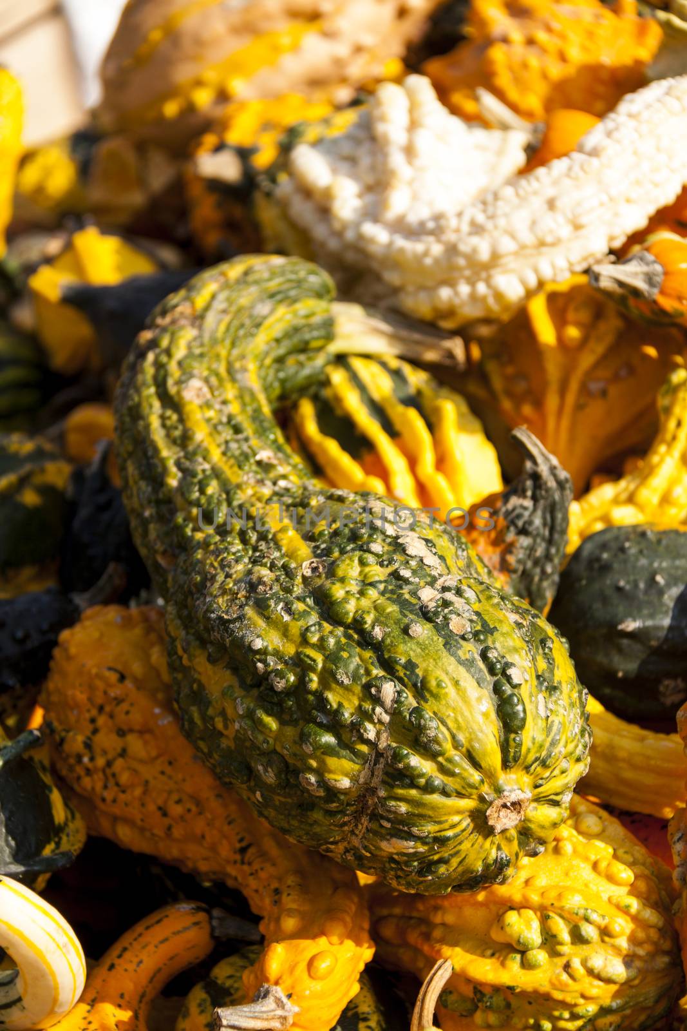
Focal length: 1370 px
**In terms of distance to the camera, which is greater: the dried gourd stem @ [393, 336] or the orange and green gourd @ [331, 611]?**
the dried gourd stem

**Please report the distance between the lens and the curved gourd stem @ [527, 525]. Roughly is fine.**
395 millimetres

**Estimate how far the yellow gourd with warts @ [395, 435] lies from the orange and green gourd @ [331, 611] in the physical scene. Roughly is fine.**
106 millimetres

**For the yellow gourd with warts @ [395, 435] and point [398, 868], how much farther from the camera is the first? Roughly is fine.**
100 millimetres

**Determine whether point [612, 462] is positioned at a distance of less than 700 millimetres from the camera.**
yep

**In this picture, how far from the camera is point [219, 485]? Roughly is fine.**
382 millimetres

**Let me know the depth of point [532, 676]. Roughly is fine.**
334 millimetres

